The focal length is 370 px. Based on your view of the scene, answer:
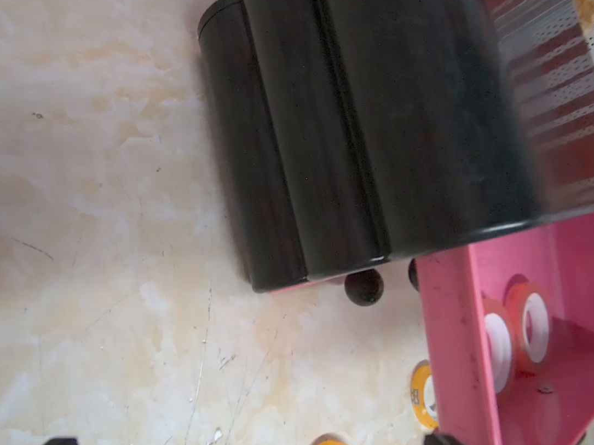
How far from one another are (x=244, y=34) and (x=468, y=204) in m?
0.175

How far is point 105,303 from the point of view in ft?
0.673

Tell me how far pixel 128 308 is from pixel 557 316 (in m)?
0.287

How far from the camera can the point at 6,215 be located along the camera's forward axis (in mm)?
184

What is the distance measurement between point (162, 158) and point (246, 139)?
0.062 m

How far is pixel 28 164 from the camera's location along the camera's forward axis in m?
0.198

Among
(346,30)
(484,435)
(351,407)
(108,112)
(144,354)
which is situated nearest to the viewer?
(484,435)

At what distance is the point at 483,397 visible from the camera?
0.155 meters

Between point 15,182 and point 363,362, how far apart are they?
0.291 meters

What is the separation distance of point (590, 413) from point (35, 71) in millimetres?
346

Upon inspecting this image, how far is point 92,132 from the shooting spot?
227 millimetres

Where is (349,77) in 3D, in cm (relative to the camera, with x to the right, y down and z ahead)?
(2.3, -6.3, 18.3)

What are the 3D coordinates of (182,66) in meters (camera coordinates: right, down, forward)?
(-0.091, -0.113, 0.285)

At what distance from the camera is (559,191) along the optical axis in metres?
0.164

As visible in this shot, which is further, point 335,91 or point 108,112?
point 108,112

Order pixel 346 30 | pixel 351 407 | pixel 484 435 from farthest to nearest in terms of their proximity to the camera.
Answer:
pixel 351 407 > pixel 346 30 > pixel 484 435

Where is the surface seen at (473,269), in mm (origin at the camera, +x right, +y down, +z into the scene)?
(68, 18, 156)

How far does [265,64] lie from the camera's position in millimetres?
221

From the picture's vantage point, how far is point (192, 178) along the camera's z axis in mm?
266

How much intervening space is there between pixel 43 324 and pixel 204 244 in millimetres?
111

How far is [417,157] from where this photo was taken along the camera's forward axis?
15.9cm

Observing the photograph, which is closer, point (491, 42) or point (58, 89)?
point (491, 42)

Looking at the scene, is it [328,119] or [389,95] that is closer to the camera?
[389,95]
